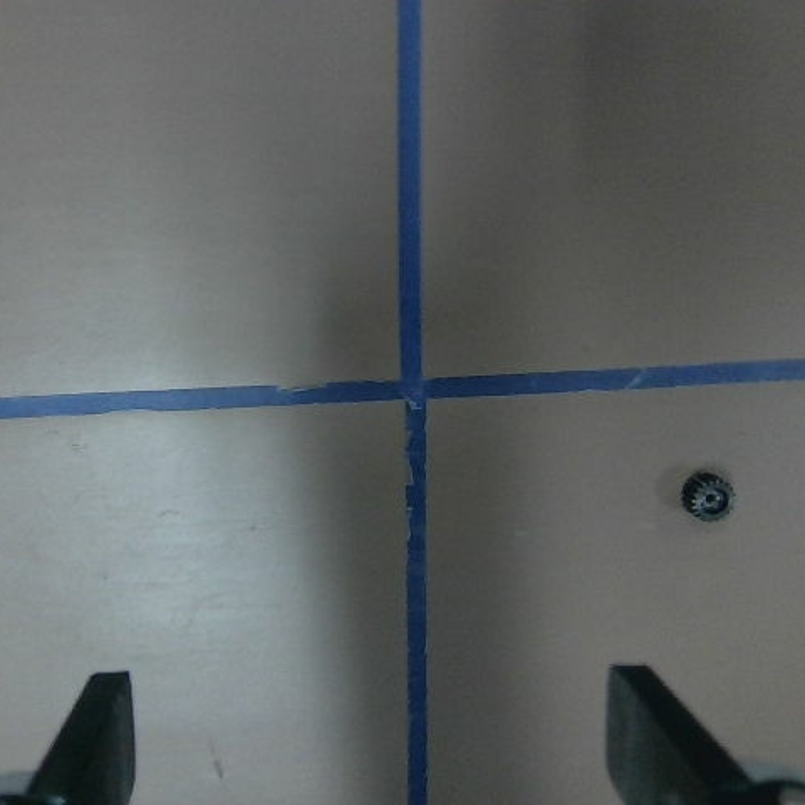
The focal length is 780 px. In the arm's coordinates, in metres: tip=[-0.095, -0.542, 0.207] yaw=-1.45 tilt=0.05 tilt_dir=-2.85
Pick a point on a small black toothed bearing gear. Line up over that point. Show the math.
Small black toothed bearing gear: at (708, 495)
Spot straight below the gripper: (330, 454)
Error right in the picture ≈ 0.180 m
Error up in the picture ≈ -0.024 m
Picture right, in the arm's axes = (cos(yaw), sin(yaw)) = (cos(-1.45), sin(-1.45)) = (0.121, -0.993)
Picture up, in the arm's axes = (-sin(yaw), cos(yaw)) = (0.993, 0.121)
Move = error right × picture right + error up × picture up = 0.180 × (0.121, -0.993) + (-0.024) × (0.993, 0.121) = (-0.002, -0.182) m
New position = tip + move = (-0.095, -0.542) + (-0.002, -0.182) = (-0.097, -0.724) m
Distance to move = √((-0.002)² + (-0.182)²) = 0.182 m
Already lined up (within 0.02 m)? 0.182 ≥ 0.02, so no
